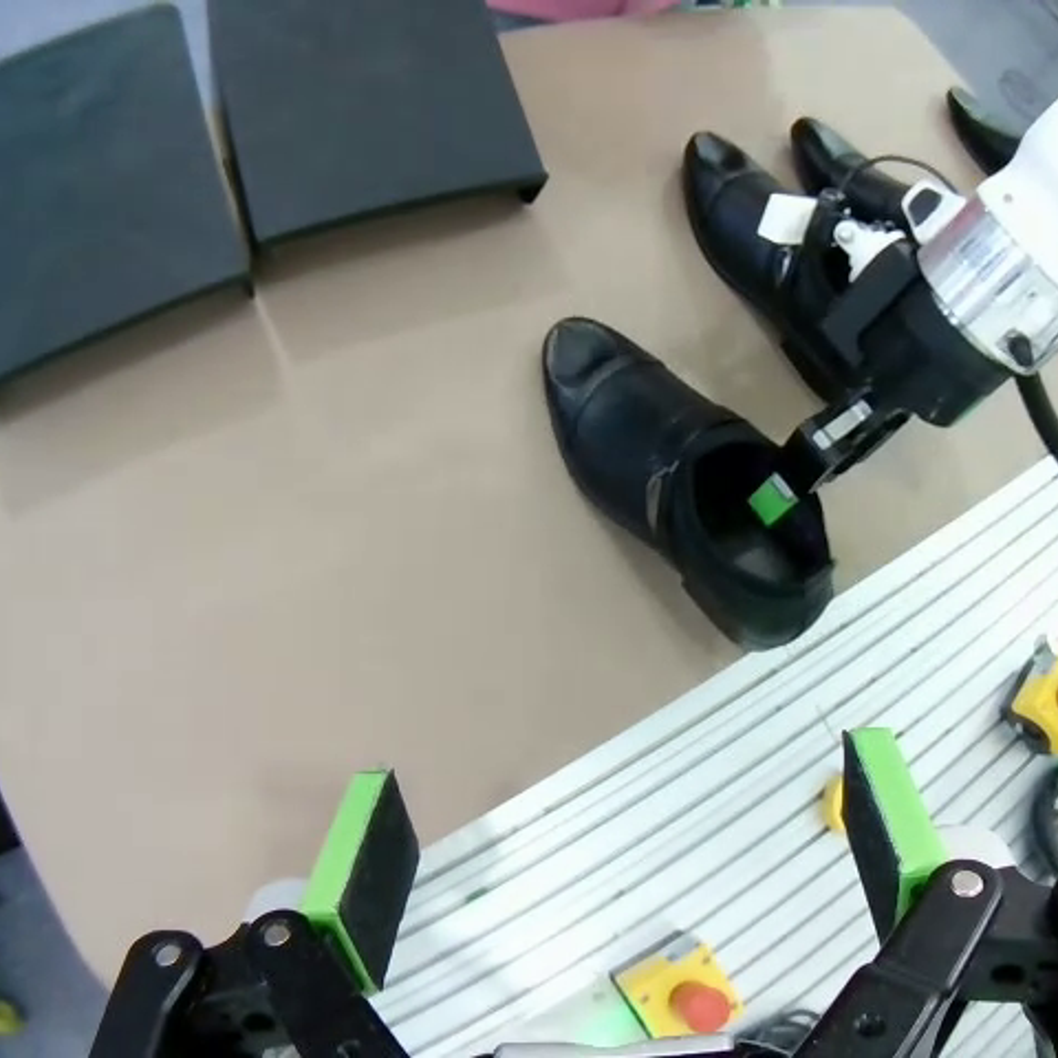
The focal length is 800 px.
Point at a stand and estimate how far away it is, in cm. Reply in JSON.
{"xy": [71, 186], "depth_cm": 40.4}
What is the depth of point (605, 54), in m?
0.673
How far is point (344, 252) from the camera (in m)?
0.543
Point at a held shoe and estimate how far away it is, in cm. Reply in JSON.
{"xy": [677, 472], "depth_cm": 45.8}
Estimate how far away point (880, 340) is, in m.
0.389
